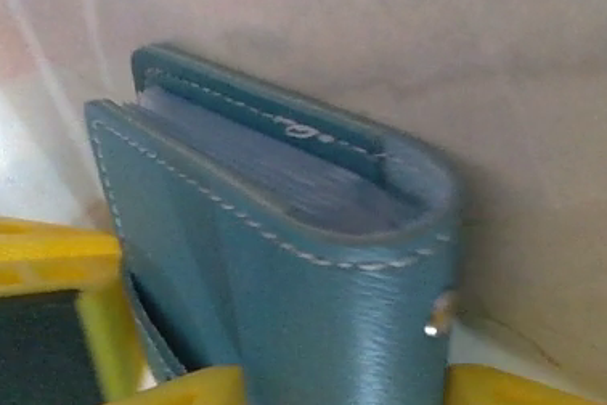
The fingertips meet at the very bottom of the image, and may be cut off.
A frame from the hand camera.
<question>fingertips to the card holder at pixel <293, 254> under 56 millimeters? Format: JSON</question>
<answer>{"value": true}</answer>
